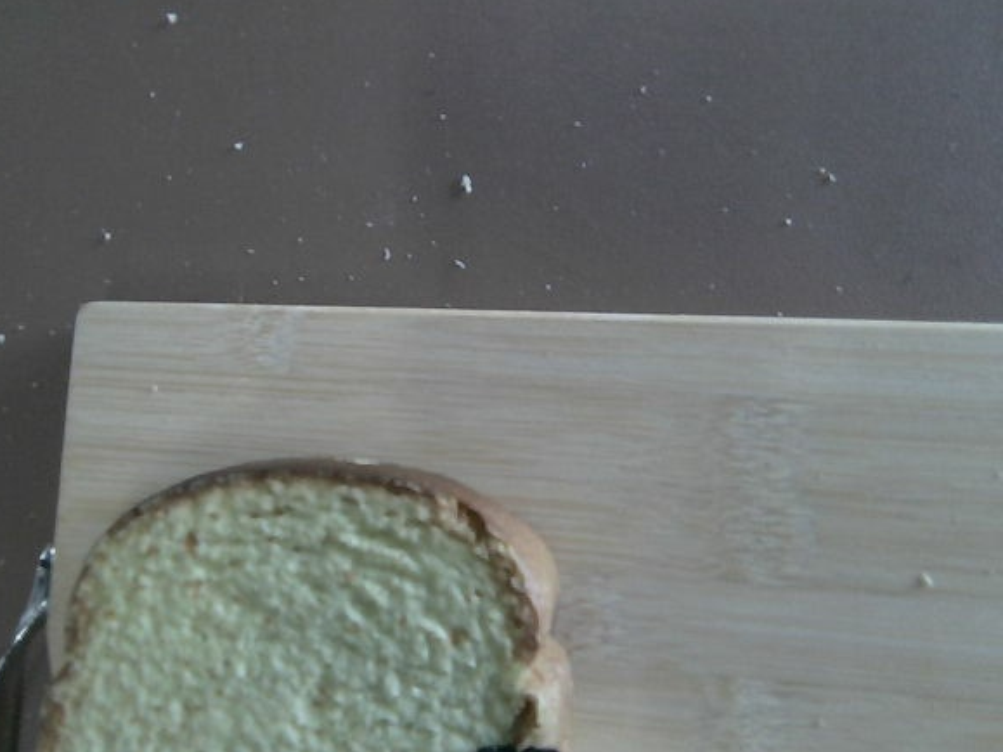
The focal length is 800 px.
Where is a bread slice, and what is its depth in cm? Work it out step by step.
Location: (288, 621)
Edge pixels: (68, 621), (550, 621)
Size in pixels = 550 - 68 = 482 px
Physical size: about 10.0 cm
Distance from the camera = focal length * physical size / size in pixels = 800 * 10.0 / 482 = 16.6 cm
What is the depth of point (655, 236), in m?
0.192
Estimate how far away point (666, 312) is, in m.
0.190
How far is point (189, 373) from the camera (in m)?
0.192
